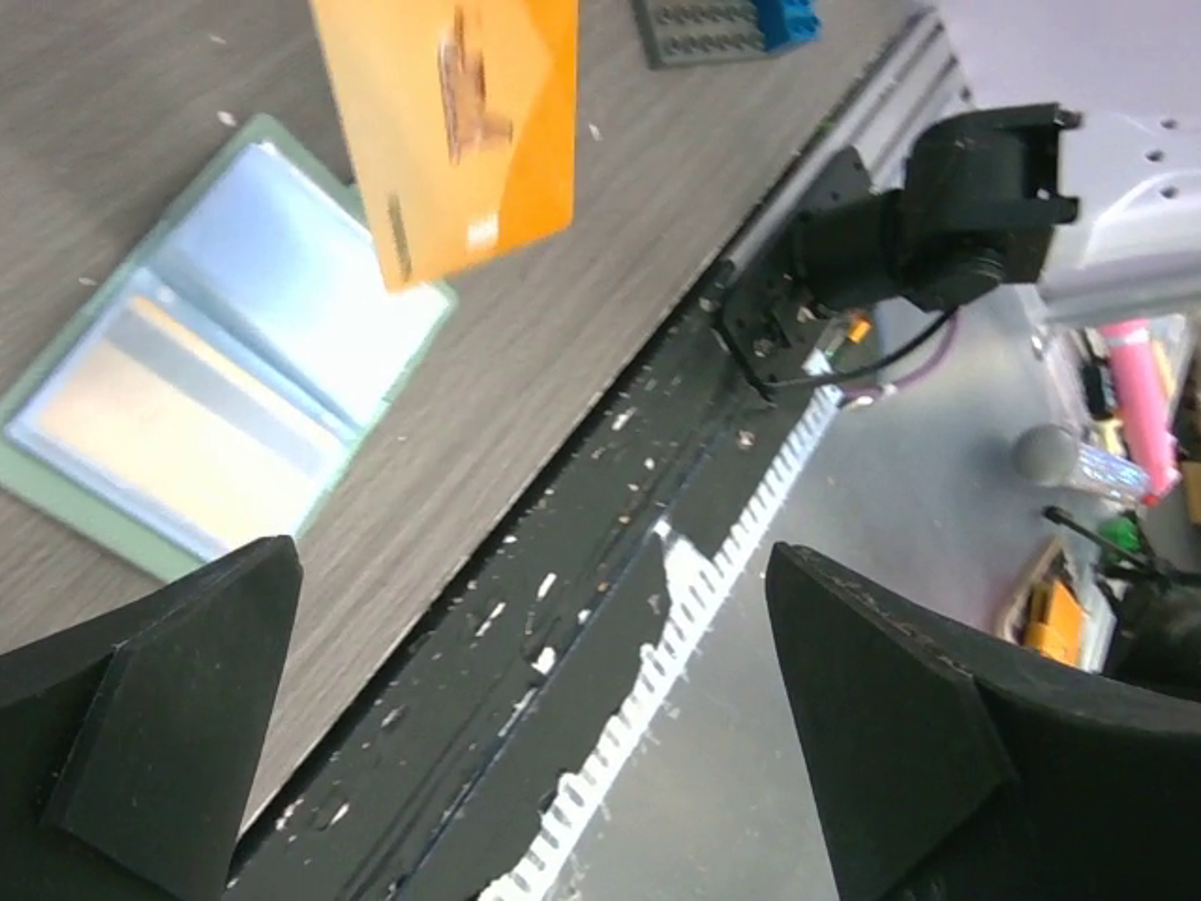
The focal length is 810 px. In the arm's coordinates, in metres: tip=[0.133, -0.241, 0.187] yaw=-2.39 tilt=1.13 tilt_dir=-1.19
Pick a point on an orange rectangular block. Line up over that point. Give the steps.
Orange rectangular block: pixel (453, 70)
Where the gripper would land: (229, 554)
Offset right in the image ~ -0.006 m (measured in the arm's xy plane; from this camera angle, the point appears right of the landing spot)
Offset up in the image ~ 0.102 m
Image right, in the arm's axes = (cos(yaw), sin(yaw)) = (cos(-2.39), sin(-2.39)) = (-0.731, -0.683)
Image up, in the arm's axes = (-sin(yaw), cos(yaw)) = (0.683, -0.731)
Move = offset right * image right + offset up * image up = -0.006 * (-0.731, -0.683) + 0.102 * (0.683, -0.731) = (0.074, -0.070) m
Target = tip + move = (0.133, -0.241) + (0.074, -0.070) = (0.207, -0.311) m
Distance to move = sqrt(0.074**2 + (-0.070)**2) = 0.102 m
Lined up already (within 0.02 m)? 0.102 >= 0.02, so no
